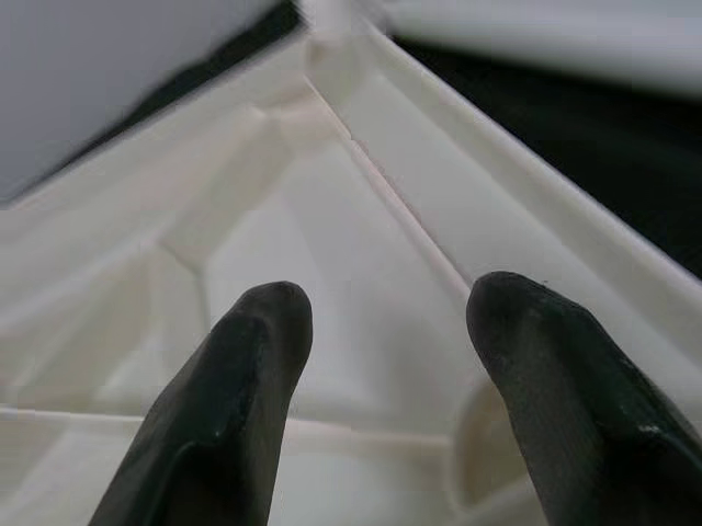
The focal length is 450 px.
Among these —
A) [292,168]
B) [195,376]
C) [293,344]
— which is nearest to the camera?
[195,376]

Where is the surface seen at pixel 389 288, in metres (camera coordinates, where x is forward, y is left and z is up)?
(0.171, -0.013, -0.011)

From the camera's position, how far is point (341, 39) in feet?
0.882

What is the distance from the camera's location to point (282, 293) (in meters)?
0.090

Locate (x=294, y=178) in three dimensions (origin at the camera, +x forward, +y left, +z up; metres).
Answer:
(0.255, 0.035, 0.048)

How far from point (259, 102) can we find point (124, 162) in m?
0.095

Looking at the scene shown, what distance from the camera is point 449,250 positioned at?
6.51 inches

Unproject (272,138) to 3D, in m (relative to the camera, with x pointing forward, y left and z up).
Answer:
(0.251, 0.048, 0.070)

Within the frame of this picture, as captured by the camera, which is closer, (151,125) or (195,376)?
(195,376)

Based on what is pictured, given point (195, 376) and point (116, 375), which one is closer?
point (195, 376)

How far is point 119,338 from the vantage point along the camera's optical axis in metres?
0.211

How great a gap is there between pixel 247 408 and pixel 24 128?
1.409ft

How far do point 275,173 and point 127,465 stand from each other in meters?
0.215

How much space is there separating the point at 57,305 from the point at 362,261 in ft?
0.535

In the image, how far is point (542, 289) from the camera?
0.083 m

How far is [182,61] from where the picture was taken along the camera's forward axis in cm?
41.2

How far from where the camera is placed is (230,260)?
0.762ft

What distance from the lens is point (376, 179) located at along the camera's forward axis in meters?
0.217

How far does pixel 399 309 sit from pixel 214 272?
0.377ft

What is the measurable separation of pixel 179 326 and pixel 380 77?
17.5 centimetres

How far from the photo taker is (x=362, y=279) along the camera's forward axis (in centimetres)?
18.2

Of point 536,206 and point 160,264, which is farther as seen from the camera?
point 160,264

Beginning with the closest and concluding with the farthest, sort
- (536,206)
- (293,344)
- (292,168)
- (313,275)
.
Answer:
(293,344), (536,206), (313,275), (292,168)
